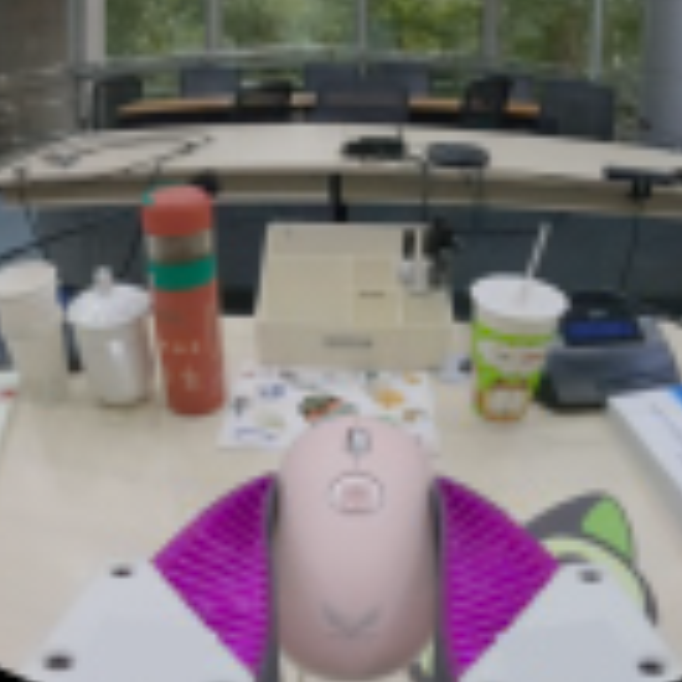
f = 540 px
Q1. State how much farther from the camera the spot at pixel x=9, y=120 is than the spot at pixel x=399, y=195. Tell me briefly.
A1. Approximately 283 cm.

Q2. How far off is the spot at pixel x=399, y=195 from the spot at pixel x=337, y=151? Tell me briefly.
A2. About 30 cm, straight-line.

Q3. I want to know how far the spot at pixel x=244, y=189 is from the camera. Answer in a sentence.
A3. The depth is 161 cm.

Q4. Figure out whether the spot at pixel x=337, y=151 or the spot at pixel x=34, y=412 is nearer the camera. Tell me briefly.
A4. the spot at pixel x=34, y=412

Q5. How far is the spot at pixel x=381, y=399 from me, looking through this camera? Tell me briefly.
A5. Estimated at 57 cm.

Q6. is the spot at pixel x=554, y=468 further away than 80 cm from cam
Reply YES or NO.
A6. NO

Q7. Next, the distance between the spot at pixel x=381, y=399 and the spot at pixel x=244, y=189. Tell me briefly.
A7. About 122 cm, straight-line.

